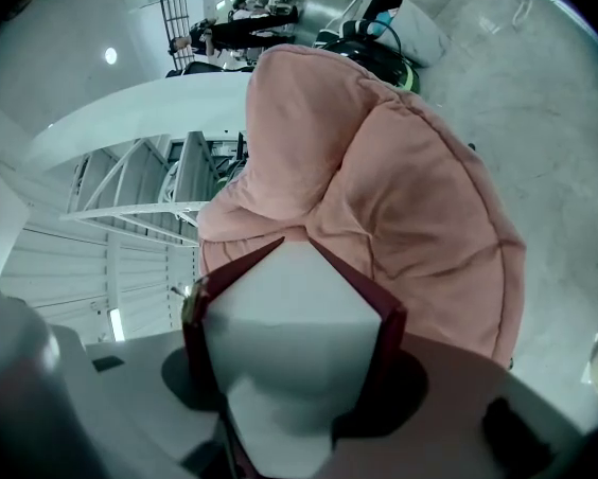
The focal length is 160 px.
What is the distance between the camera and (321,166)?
0.246m

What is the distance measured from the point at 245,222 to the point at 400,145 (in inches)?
18.31

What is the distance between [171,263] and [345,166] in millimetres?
4587

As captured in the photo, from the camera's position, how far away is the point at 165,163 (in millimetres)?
1084

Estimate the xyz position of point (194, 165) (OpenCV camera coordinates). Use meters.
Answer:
(-0.668, -0.478, 0.863)

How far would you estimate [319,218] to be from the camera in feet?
1.213

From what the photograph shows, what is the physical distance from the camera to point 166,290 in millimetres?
3116

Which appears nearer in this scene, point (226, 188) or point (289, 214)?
point (289, 214)

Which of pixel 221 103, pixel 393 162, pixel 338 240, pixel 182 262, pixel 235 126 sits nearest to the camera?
pixel 393 162

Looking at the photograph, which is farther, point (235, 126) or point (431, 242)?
point (235, 126)

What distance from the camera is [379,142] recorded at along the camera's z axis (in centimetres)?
16.4

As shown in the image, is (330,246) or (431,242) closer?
(431,242)

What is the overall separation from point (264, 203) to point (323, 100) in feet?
0.903

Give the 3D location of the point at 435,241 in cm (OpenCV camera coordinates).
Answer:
(13.9, 0.1, 13.6)

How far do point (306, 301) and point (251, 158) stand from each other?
287mm

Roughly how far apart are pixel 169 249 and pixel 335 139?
4.596 m

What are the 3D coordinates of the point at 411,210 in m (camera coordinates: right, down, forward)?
(0.126, -0.032, 0.158)

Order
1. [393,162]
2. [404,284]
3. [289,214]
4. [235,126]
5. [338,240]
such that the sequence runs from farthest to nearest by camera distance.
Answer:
[235,126] → [289,214] → [338,240] → [404,284] → [393,162]

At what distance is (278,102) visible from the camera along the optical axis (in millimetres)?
166

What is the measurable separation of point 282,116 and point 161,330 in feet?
14.805

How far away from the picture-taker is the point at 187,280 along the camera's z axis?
13.774ft

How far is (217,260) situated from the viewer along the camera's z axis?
578mm

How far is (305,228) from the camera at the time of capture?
47.0 centimetres
